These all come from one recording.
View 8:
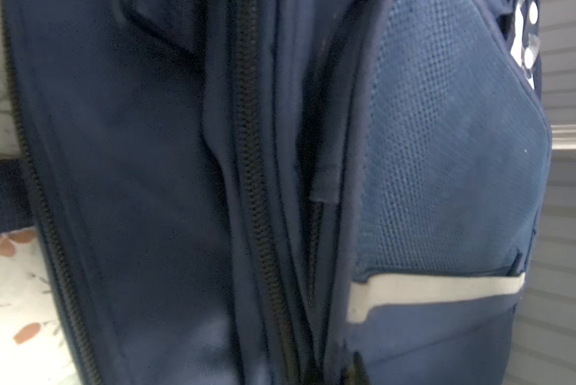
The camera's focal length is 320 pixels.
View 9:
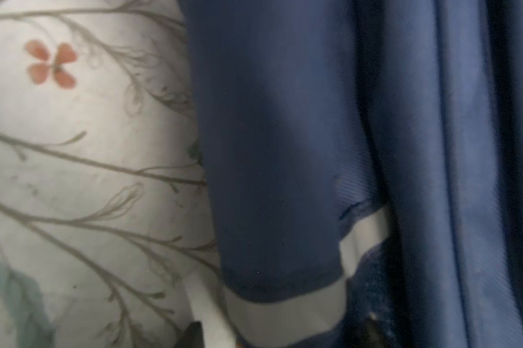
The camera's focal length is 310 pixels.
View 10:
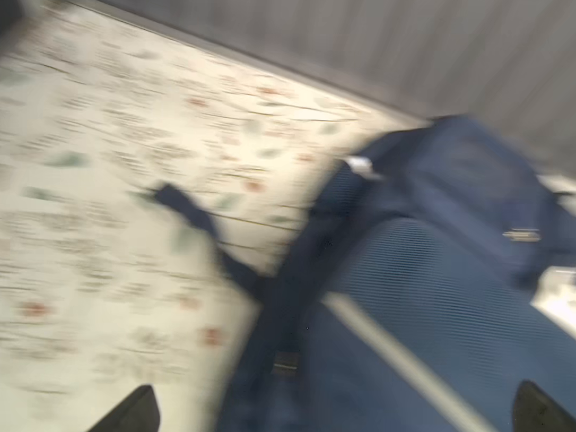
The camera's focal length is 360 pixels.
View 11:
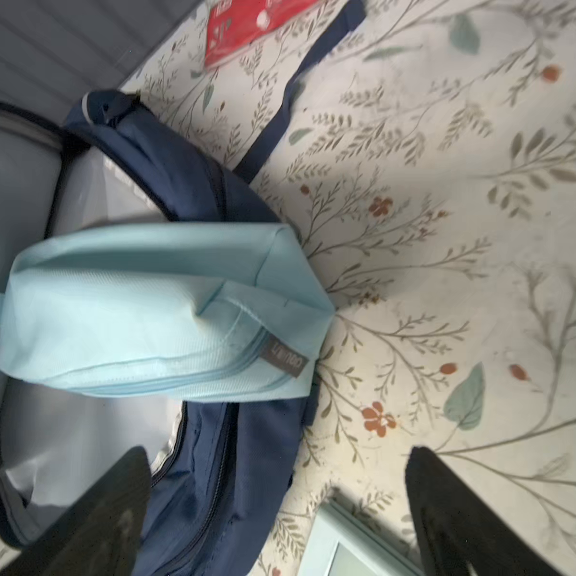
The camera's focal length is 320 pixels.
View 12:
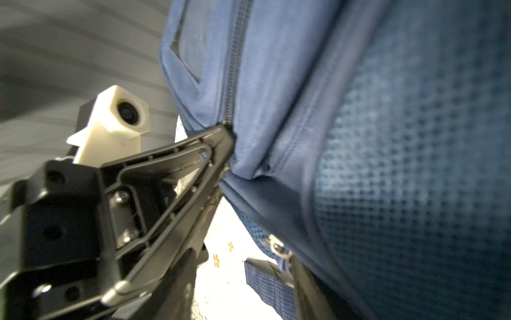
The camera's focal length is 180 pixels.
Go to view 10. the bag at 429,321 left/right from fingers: Right: 62 millimetres
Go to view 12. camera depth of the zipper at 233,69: 76 millimetres
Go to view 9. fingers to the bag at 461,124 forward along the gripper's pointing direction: 16 millimetres
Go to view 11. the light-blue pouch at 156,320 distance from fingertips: 76 millimetres
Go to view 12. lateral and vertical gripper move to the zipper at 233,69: Left: 4 millimetres; up: 84 millimetres
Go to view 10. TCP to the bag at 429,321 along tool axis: 106 millimetres
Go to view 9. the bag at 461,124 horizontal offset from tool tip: Right: 49 millimetres
